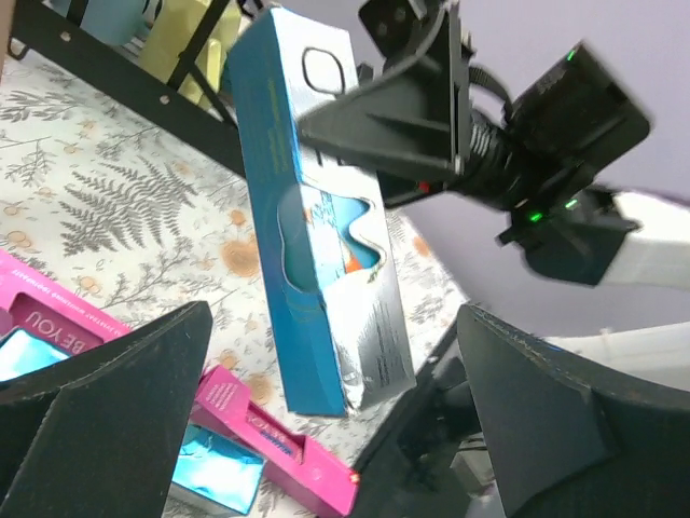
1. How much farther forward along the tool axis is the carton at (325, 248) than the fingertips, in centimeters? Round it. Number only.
5
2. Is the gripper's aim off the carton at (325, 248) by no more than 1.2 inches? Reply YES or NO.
YES.
